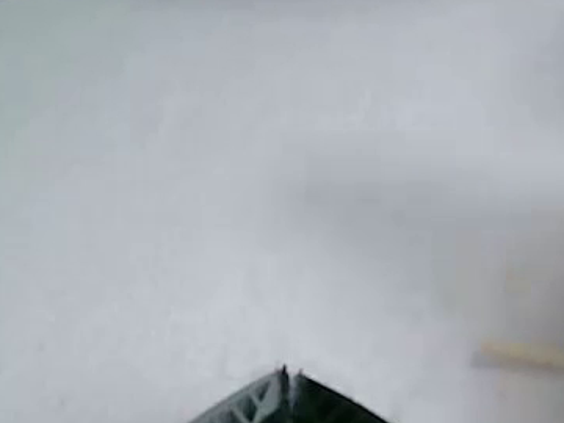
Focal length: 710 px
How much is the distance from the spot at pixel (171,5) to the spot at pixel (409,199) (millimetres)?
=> 245 mm
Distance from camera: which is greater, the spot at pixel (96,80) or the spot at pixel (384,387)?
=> the spot at pixel (96,80)
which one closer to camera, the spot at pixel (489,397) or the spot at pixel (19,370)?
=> the spot at pixel (489,397)
